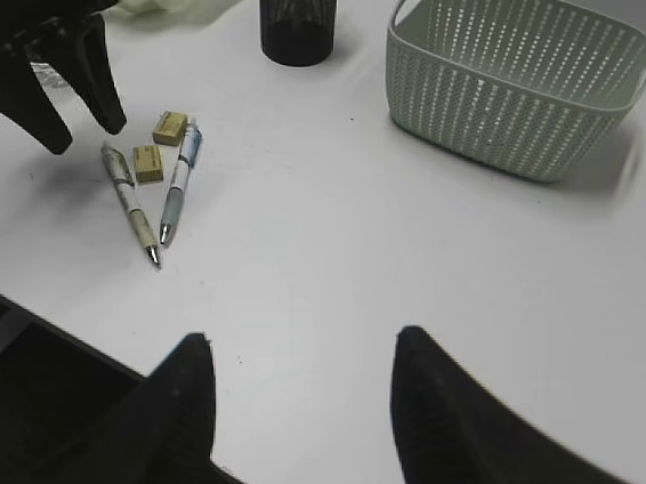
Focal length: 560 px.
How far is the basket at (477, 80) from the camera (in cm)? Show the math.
Real span ≈ 18.7 cm
Edges: (388, 39), (624, 115)
Span in the image = √((624 − 388)² + (115 − 39)²) = 248 px
Distance = focal length × real span / span in the image = 560 × 18.7 / 248 = 42.2 cm
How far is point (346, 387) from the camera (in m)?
0.360
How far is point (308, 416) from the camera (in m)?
0.348
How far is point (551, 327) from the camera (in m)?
0.396
